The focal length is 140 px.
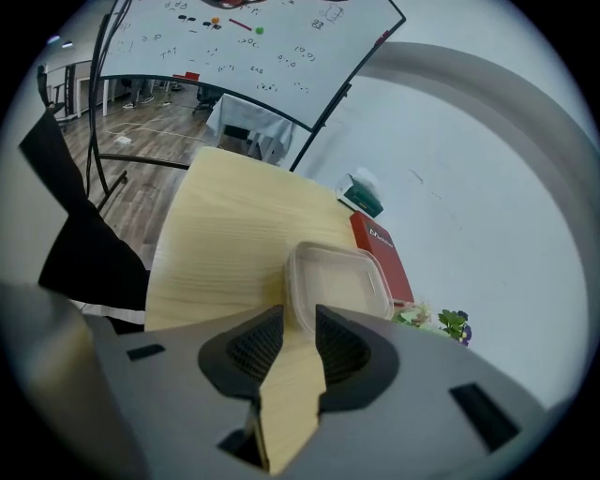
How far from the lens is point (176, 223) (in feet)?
0.467

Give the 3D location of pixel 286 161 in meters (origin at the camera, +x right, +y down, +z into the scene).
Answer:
(-0.121, -0.705, 1.224)

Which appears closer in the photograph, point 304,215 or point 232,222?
point 232,222

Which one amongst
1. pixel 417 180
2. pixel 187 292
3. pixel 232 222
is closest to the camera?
pixel 187 292

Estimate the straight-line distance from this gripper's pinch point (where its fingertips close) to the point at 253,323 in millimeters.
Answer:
37

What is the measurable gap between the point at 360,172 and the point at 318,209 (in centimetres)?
20.9

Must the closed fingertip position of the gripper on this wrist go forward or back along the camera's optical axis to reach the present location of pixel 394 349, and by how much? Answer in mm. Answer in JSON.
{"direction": "back", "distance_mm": 61}

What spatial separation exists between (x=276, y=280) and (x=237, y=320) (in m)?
0.102

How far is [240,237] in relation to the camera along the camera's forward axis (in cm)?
18.4

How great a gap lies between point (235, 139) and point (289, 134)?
5.172 ft

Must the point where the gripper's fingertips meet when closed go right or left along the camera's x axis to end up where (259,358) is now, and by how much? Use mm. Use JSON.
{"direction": "left", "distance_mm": 20}

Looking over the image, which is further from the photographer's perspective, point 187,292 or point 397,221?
point 397,221

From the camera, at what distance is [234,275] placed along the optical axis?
15.3 cm

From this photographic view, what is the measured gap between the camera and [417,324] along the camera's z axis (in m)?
0.211

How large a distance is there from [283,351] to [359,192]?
1.415 feet

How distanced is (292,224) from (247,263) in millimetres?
114

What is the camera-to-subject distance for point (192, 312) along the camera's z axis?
108mm

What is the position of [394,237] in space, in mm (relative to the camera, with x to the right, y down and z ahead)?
(350, 2, 463)

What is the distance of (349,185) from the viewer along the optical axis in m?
0.405

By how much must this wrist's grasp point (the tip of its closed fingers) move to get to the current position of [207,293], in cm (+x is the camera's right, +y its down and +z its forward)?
(-8.9, 0.6, 2.0)

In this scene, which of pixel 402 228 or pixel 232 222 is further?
pixel 402 228

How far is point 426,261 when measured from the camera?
36.4cm

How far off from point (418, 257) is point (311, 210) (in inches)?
15.67

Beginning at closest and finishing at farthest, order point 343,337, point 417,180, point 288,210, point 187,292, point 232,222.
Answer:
point 343,337
point 187,292
point 232,222
point 288,210
point 417,180

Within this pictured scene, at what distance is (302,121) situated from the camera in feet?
1.929

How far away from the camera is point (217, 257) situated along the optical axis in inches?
6.01

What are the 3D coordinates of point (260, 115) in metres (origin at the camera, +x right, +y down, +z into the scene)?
(-0.313, -0.972, 0.901)
